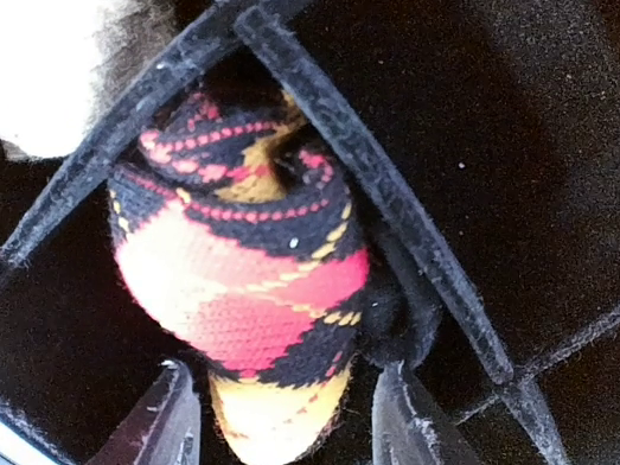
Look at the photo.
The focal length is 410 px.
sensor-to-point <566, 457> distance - 3.8 in
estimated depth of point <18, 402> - 2.3 in
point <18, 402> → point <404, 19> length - 4.8 in
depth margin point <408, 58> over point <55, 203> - 1.4 in
